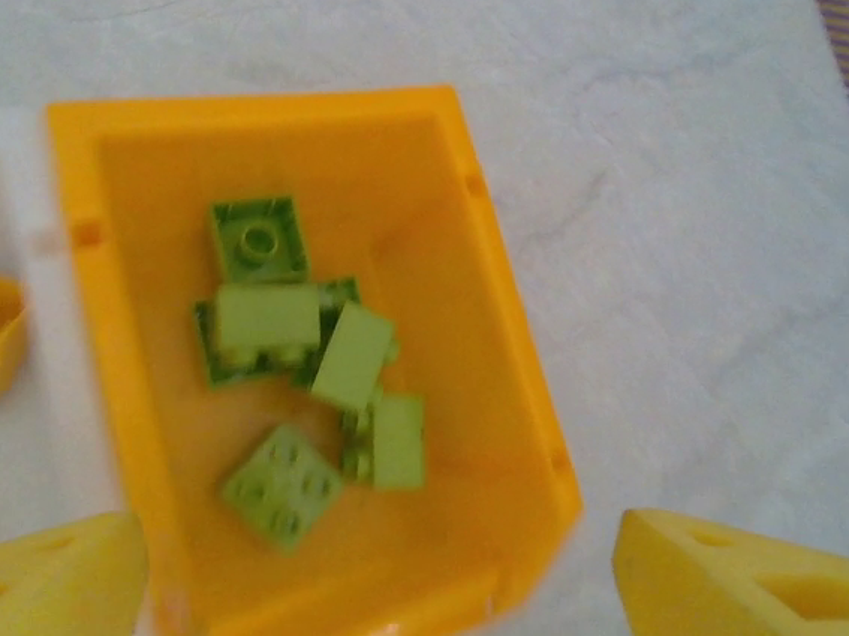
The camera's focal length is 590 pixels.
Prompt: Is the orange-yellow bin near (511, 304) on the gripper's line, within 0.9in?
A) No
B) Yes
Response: A) No

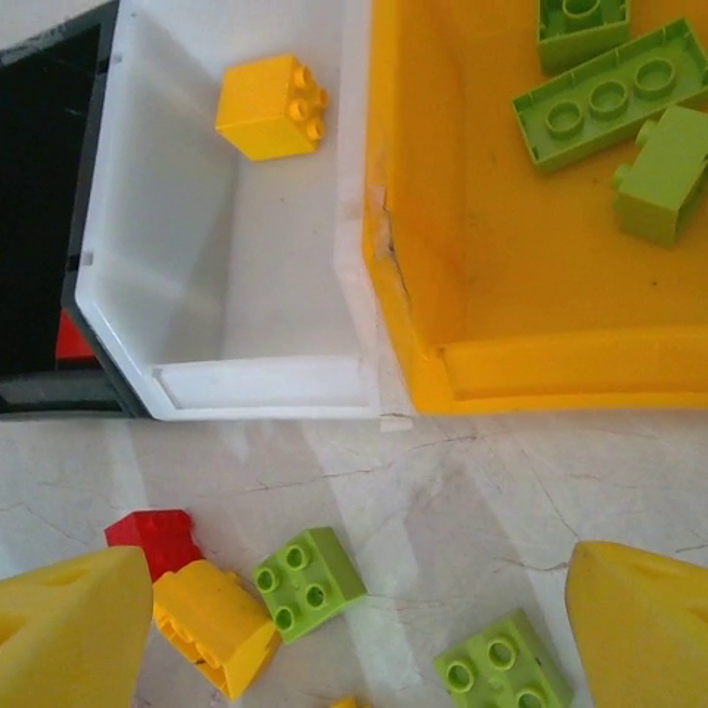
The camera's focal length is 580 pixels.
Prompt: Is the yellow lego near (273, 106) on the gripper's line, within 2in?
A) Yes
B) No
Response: B) No

